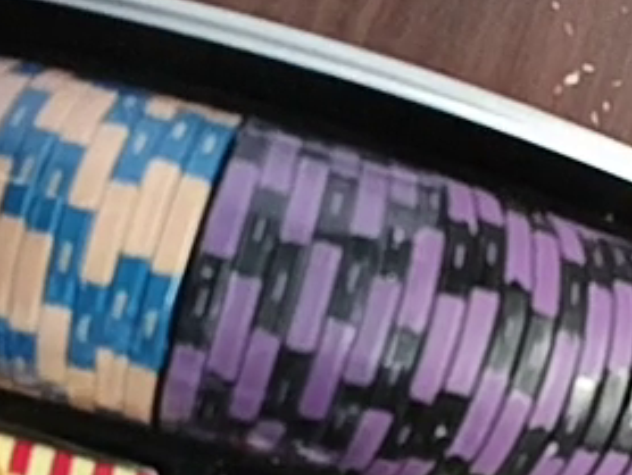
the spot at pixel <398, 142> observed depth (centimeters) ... 10.1
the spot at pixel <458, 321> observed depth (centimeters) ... 7.7
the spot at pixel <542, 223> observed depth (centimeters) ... 8.8
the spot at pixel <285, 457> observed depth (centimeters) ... 8.6
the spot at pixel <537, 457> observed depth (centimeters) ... 8.0
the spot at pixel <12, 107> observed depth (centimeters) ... 7.7
